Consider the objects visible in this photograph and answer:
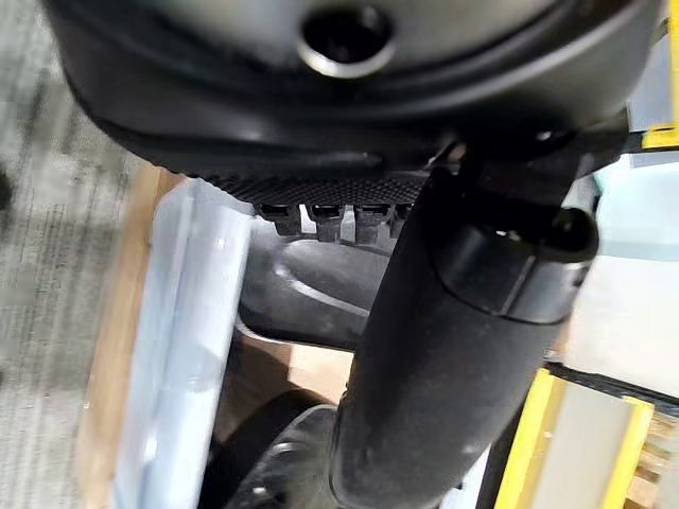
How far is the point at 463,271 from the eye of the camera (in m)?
0.055

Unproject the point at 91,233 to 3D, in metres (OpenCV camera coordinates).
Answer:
(-0.386, -0.050, 0.464)

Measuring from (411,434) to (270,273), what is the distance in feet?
0.690

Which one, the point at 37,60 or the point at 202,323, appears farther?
the point at 37,60

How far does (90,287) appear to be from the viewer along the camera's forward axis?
47.4 centimetres

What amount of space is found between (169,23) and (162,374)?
0.560ft

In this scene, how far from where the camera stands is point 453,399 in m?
0.063

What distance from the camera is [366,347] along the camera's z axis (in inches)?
2.73

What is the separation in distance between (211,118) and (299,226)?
0.091m

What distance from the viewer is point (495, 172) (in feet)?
0.178

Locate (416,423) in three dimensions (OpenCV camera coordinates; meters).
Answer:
(0.012, 0.032, 0.066)

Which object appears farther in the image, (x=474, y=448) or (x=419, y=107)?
(x=474, y=448)

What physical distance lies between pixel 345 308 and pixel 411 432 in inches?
9.34

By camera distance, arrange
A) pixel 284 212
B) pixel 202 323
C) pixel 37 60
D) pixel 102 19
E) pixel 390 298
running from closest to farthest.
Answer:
pixel 102 19, pixel 390 298, pixel 284 212, pixel 202 323, pixel 37 60

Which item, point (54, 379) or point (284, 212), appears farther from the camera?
point (54, 379)

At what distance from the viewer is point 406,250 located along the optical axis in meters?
0.062

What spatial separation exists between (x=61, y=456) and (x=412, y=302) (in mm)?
679

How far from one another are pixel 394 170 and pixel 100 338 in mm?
601

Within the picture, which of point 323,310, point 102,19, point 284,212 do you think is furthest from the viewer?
point 323,310

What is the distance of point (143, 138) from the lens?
56 millimetres

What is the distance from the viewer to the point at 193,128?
0.176 feet

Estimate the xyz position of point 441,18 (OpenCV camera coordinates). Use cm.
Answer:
(1.1, -3.2, 4.0)

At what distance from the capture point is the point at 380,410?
0.067m
